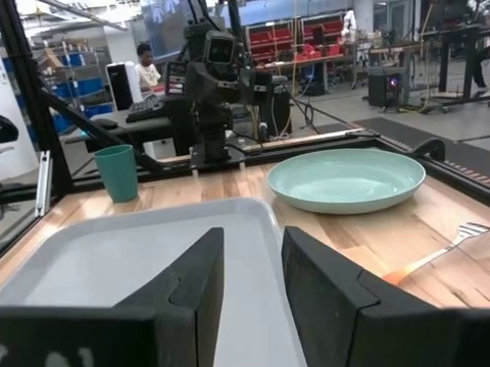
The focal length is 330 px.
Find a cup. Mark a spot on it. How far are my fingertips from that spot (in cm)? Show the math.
Where the fingertips would meet: at (254, 241), depth ≈ 10.9 cm
Cup: at (114, 157), depth ≈ 67.1 cm
Forward = object depth - fingertip depth = 67.1 - 10.9 = 56.2 cm
Right of the fingertips ≈ -22.8 cm
Down from the fingertips ≈ -7.5 cm
Distance = √(forward² + right² + down²) = √(56.2² + (-22.8)² + (-7.5)²) = 61.1 cm
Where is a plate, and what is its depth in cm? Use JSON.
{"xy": [339, 181], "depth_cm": 63.1}
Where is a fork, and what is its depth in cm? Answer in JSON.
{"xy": [471, 229], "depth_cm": 40.8}
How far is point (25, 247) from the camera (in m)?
0.575
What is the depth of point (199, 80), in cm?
53.8
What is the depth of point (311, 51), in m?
5.278
